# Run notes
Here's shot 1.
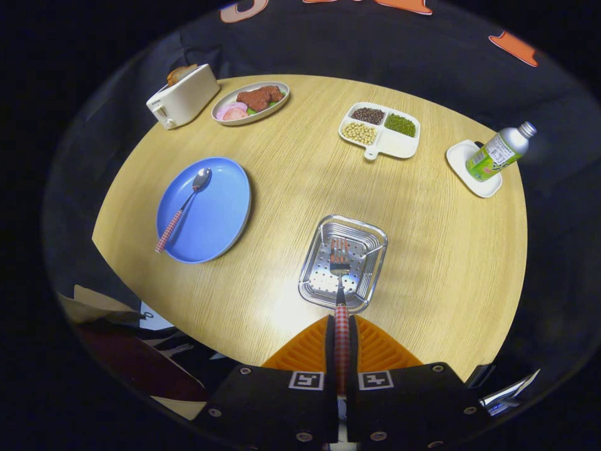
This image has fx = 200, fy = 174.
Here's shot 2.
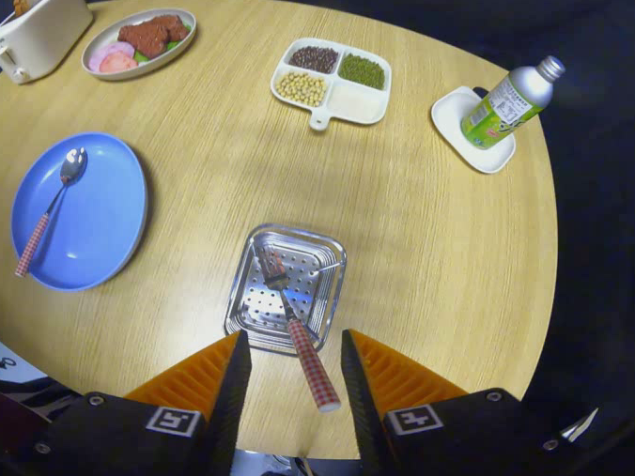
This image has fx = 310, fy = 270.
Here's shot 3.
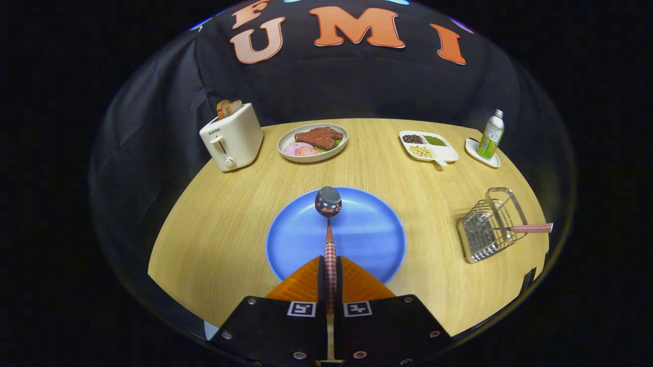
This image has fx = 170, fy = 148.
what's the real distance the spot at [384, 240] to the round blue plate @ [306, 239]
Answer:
approximately 0.119 meters
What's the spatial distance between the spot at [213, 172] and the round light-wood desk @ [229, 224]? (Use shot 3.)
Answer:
approximately 0.263 meters
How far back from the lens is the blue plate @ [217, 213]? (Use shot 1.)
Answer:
approximately 0.335 meters
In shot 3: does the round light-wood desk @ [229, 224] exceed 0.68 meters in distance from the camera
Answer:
no
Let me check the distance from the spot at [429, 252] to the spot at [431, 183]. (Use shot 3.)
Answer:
approximately 0.175 meters
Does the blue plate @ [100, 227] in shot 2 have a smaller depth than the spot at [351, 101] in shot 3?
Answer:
yes
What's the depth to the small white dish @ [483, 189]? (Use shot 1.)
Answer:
approximately 0.274 meters
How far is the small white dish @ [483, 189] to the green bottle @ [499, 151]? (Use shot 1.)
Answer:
approximately 0.114 meters
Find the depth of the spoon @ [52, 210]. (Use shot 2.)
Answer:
approximately 0.268 meters
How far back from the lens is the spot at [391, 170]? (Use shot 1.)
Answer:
approximately 0.322 meters
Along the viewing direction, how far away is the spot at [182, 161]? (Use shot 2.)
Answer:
approximately 0.318 meters
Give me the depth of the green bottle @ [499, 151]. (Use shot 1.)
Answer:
approximately 0.186 meters
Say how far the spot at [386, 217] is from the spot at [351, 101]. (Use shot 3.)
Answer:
approximately 0.596 meters
